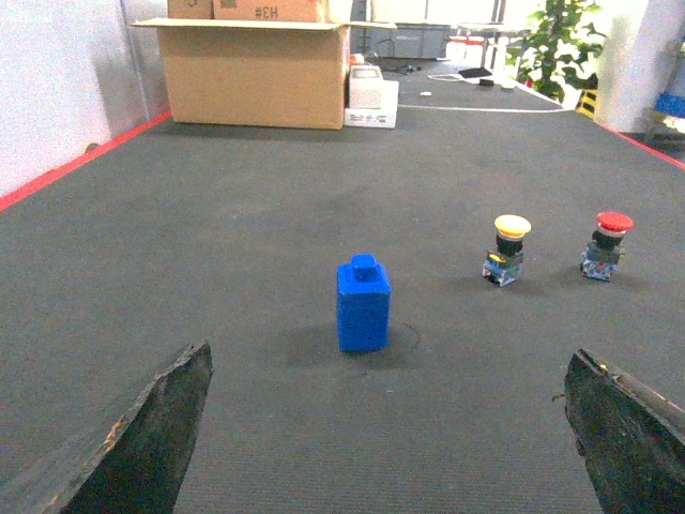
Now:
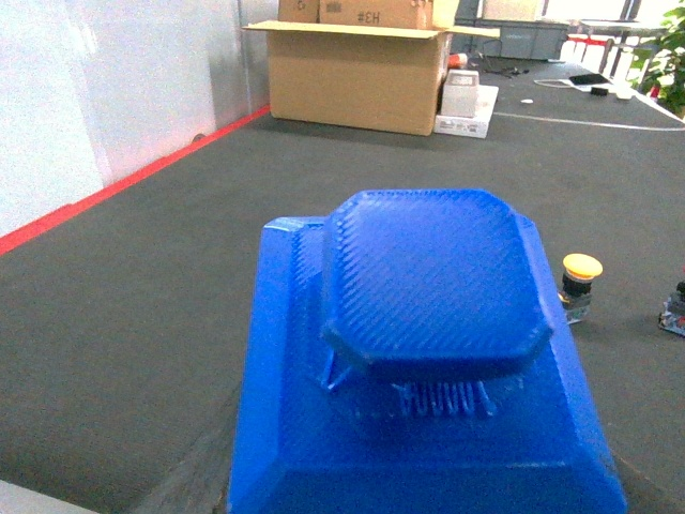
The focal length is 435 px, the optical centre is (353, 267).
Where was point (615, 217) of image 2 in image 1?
[525, 187]
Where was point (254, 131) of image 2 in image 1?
[155, 136]
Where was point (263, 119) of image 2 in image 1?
[164, 124]
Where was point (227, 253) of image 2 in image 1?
[147, 261]
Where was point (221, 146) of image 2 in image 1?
[119, 154]
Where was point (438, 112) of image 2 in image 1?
[346, 106]
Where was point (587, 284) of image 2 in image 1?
[519, 242]
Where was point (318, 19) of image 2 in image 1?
[213, 16]
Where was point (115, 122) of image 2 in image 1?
out of view
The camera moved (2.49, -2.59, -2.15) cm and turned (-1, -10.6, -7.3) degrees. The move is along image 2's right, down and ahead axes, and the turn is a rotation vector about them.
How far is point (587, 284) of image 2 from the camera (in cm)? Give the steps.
Same point in image 1: (519, 242)
Lens distortion: small
Corrected for the turn = (519, 242) rotated by (1, 10.6, 7.3) degrees = (622, 260)
Parallax in x = 622 - 587 = 35 px
Pixels from centre = 622 - 353 = 269 px
Depth = (focal length * move right - pixels from centre * move ahead) / parallax = (435 * 2.49 - 269 * (-2.15)) / 35 = (1083.15 - (-578.35)) / 35 = 1661.5 / 35 = 47.5 cm
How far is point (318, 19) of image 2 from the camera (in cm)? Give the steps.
Same point in image 1: (213, 16)
Lens distortion: small
Corrected for the turn = (213, 16) rotated by (1, 10.6, 7.3) degrees = (329, 4)
Parallax in y = 4 - 19 = -15 px
Pixels from centre = 4 - 267 = -263 px
Depth = (focal length * move down - pixels from centre * move ahead) / parallax = (435 * (-2.59) - (-263) * (-2.15)) / (-15) = (-1126.65 - 565.45) / (-15) = -1692.1 / (-15) = 112.8 cm
